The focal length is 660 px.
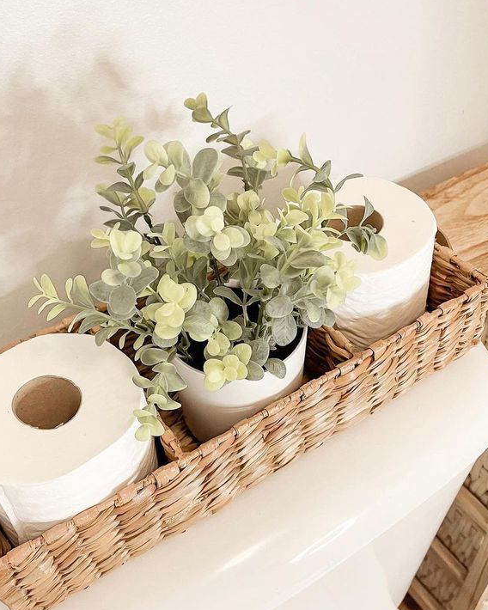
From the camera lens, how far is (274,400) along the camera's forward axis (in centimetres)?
50

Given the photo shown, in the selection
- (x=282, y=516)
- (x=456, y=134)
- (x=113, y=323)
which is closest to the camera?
(x=113, y=323)

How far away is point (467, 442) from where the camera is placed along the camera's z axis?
1.86 feet

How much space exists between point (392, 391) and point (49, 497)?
0.29 metres

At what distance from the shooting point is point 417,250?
0.53 meters

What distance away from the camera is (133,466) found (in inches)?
17.6

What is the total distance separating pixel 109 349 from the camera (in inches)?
18.8

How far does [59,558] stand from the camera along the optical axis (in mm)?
419

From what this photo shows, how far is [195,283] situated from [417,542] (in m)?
0.43

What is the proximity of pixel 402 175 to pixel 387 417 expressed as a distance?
364 mm

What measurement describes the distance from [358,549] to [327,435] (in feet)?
0.34

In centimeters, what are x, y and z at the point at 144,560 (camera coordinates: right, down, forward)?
(-7, 19, 48)

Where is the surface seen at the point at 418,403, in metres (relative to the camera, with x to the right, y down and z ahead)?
(0.15, 0.09, 0.58)

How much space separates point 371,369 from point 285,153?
6.9 inches

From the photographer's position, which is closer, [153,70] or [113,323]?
[113,323]

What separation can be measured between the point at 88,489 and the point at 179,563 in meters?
0.11

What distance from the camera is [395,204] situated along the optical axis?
57 centimetres

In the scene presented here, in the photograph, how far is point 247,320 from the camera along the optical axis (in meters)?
0.45

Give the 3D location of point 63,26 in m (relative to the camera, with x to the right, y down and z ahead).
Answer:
(-0.13, -0.20, 0.48)

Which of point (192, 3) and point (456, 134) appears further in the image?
point (456, 134)

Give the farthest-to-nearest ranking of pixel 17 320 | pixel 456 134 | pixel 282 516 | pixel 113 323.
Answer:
1. pixel 456 134
2. pixel 17 320
3. pixel 282 516
4. pixel 113 323

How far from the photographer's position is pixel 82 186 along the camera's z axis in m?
0.57

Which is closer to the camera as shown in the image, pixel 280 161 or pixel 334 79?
pixel 280 161
